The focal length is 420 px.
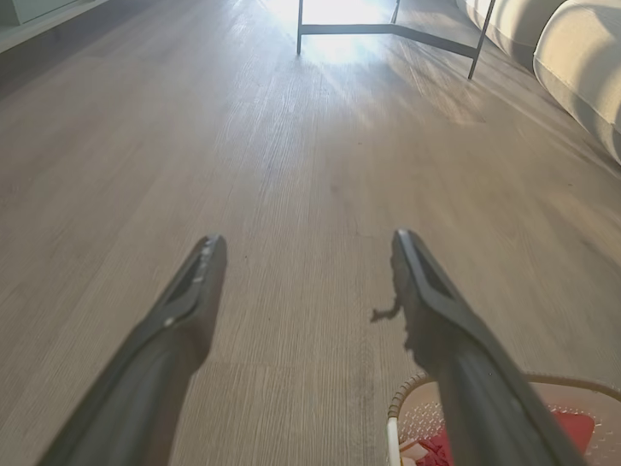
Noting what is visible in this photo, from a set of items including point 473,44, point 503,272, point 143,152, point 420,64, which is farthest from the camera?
point 473,44

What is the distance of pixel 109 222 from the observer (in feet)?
2.819

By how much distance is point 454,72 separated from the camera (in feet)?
5.373

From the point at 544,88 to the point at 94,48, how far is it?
1782 millimetres

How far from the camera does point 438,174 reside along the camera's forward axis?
1.051m

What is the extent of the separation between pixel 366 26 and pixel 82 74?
3.705 feet

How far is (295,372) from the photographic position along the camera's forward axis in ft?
2.074

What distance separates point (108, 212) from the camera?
0.884m

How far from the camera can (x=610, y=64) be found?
111.1cm

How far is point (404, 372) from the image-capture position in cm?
63.7

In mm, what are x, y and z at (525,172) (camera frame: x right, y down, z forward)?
(573, -163, 1083)

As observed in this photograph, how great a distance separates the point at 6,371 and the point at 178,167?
0.557 meters

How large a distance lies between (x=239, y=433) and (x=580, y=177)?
104.0 centimetres

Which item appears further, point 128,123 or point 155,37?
point 155,37

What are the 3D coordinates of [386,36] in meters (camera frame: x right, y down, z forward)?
(0.373, -0.974, 1.959)

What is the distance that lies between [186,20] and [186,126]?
1152 millimetres

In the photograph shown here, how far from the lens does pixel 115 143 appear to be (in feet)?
3.574

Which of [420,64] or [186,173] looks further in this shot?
[420,64]

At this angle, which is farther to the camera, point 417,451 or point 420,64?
point 420,64

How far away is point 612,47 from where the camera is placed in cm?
111.5

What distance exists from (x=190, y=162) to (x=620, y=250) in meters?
1.001

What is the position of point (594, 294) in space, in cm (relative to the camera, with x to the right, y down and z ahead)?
(52.8, 11.5, 77.1)

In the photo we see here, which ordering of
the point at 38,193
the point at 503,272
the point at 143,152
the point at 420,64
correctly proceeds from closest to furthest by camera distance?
the point at 503,272 → the point at 38,193 → the point at 143,152 → the point at 420,64
